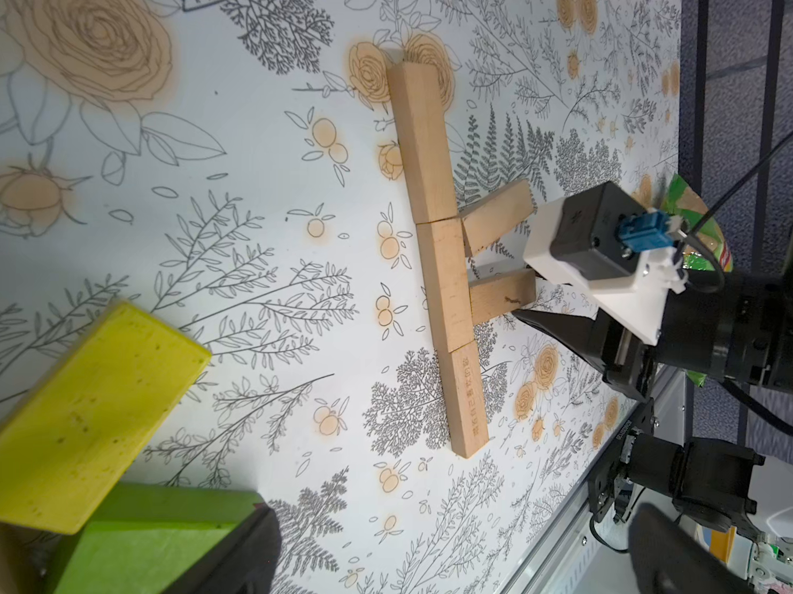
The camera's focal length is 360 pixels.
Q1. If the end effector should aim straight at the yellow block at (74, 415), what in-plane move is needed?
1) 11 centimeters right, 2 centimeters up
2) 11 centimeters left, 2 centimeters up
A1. 2) 11 centimeters left, 2 centimeters up

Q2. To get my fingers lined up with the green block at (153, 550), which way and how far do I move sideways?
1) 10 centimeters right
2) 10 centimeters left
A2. 2) 10 centimeters left

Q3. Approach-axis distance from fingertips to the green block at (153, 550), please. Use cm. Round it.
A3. 1 centimeter

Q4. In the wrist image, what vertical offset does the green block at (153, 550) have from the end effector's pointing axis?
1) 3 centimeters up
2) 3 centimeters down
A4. 2) 3 centimeters down

